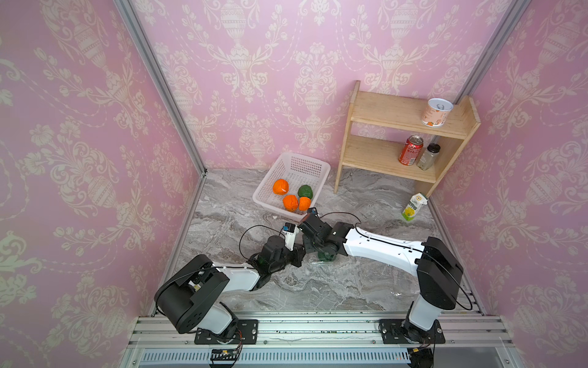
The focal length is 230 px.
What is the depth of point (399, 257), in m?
0.488
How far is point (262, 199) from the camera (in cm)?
104.5
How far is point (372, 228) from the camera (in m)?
1.017
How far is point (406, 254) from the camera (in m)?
0.484
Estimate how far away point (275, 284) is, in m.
0.856
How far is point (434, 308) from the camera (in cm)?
53.5
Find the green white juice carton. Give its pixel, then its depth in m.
(417, 201), 0.935 m
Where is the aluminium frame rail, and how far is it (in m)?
(288, 339), 0.741 m
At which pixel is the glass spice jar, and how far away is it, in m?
(426, 162), 0.898 m
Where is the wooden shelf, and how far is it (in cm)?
(411, 157), 90.4 cm
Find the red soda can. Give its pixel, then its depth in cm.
(408, 154), 89.8 cm
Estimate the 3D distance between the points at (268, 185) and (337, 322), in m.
0.626
